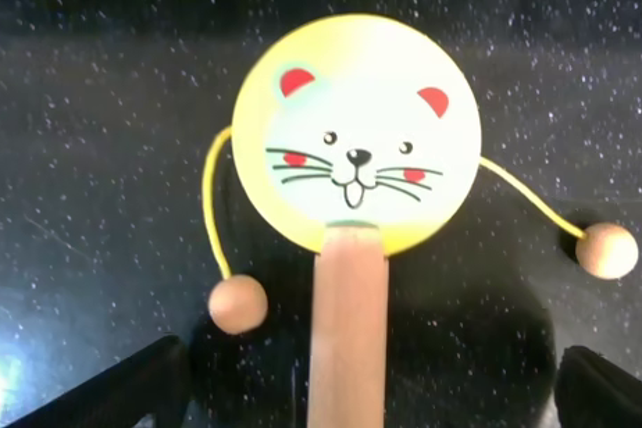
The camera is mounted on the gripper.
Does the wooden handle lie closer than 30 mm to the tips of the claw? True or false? true
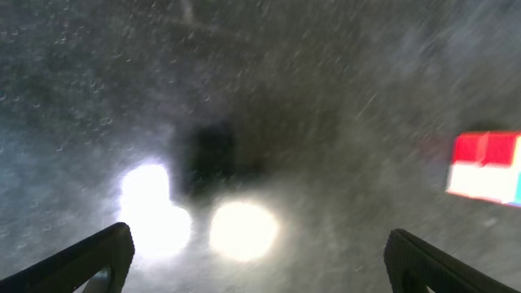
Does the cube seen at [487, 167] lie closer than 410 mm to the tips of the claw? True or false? true
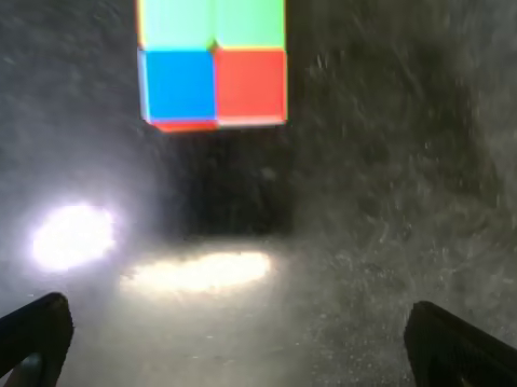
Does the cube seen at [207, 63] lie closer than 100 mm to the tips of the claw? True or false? true
